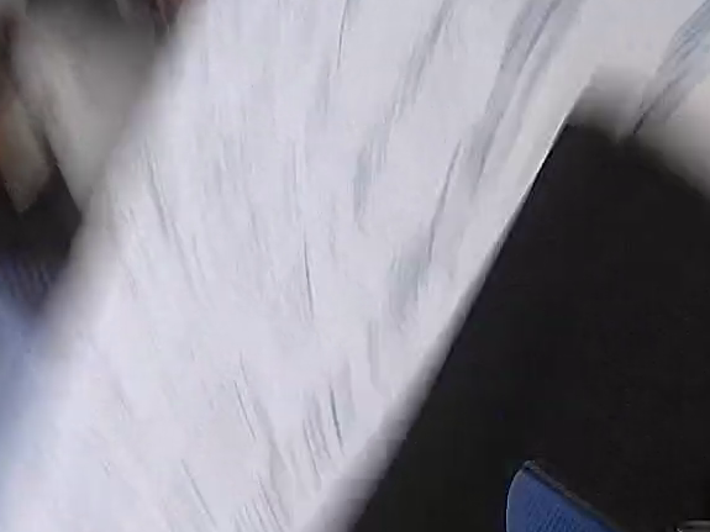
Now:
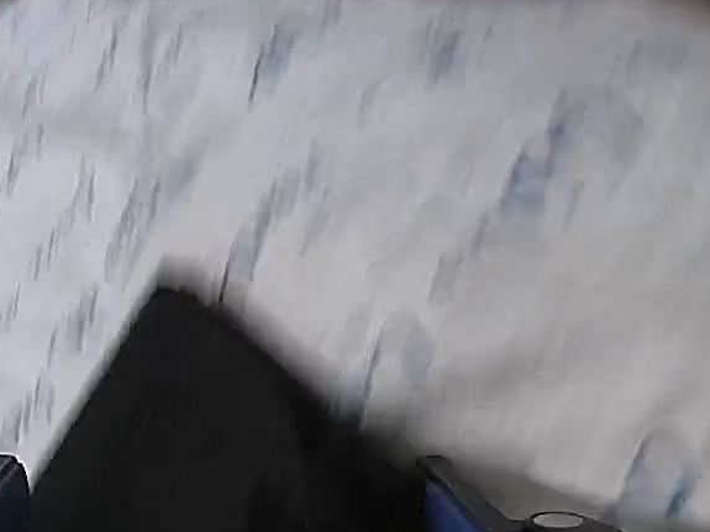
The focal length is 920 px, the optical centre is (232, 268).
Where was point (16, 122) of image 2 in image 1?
out of view
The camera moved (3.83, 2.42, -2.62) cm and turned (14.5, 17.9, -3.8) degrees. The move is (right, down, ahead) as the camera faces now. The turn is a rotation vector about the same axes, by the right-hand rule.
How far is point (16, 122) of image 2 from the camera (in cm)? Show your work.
In image 1: out of view, so can't triangulate
Depth ≈ 44.7 cm
